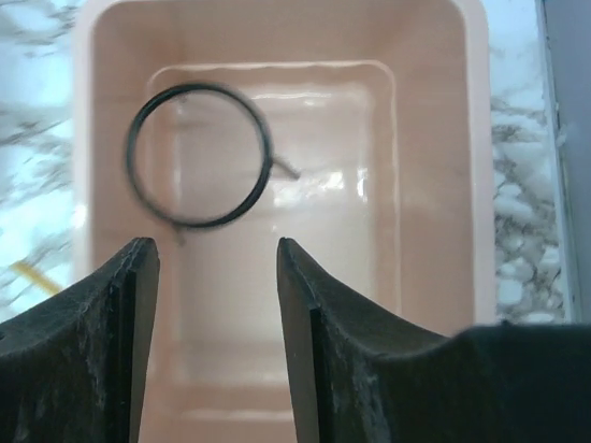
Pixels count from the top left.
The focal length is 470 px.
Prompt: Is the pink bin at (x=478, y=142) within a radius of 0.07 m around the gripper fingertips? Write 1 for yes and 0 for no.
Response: 0

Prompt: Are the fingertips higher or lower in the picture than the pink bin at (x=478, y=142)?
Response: lower

